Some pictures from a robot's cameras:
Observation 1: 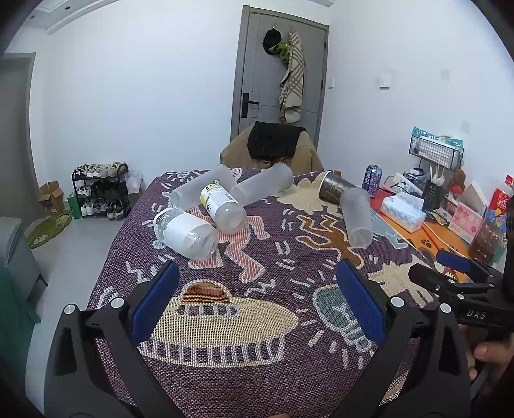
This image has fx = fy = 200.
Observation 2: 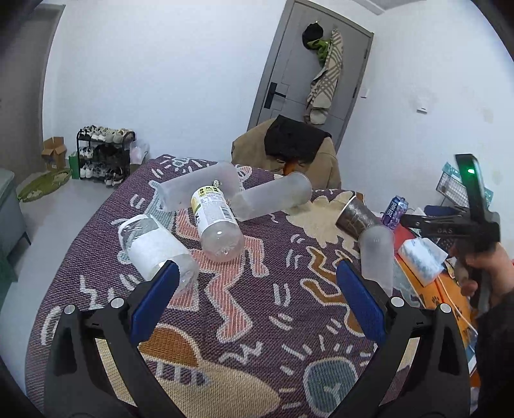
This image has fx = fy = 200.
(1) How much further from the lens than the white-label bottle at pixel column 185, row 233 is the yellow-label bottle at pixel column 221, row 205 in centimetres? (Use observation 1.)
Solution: around 8.7 centimetres
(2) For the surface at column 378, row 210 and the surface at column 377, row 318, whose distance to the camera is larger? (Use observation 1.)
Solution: the surface at column 378, row 210
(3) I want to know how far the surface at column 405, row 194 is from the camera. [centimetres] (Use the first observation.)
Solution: around 48.6 centimetres
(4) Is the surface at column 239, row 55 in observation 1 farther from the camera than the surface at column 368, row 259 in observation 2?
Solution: yes
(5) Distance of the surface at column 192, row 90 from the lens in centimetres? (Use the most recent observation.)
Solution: around 141.1 centimetres
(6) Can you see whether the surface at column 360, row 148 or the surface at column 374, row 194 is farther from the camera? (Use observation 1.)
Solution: the surface at column 360, row 148
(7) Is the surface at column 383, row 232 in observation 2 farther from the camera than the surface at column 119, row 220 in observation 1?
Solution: no
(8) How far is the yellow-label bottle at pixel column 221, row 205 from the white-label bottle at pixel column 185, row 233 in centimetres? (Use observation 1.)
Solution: around 10.7 centimetres
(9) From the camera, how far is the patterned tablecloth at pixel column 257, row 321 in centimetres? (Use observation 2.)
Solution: around 22.1 centimetres
